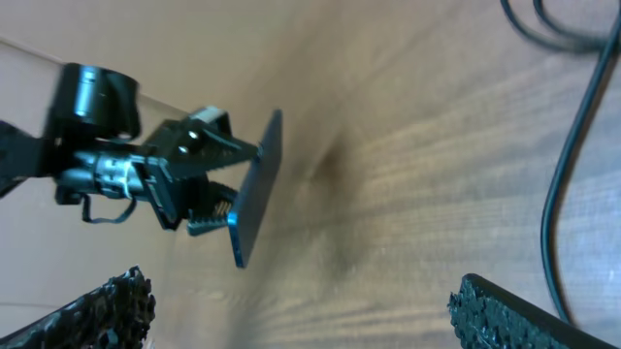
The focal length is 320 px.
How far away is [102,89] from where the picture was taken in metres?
0.29

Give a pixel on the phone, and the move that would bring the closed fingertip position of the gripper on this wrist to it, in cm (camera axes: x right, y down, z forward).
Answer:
(254, 189), offset (-4.6, -2.1, 17.7)

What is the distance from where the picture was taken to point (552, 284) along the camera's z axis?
18.3 centimetres

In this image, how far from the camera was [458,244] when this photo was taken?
0.24 m

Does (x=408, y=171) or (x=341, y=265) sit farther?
(x=341, y=265)

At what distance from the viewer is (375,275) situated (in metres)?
0.29

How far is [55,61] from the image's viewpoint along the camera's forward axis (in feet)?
2.85

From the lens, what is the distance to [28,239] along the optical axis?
30.55 inches

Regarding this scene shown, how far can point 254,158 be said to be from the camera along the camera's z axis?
0.28 metres

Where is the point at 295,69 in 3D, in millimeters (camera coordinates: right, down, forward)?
(-22, -184, 556)

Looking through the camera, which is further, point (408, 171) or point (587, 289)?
point (408, 171)

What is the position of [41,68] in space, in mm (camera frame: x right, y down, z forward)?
(-727, -286, 850)

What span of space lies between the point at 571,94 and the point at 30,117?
109.6cm

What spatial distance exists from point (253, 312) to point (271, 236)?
0.11 metres

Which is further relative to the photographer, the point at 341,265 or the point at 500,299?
the point at 341,265

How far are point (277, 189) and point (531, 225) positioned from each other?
34.4 cm

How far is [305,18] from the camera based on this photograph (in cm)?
58.6

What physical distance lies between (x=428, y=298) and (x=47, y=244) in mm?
941
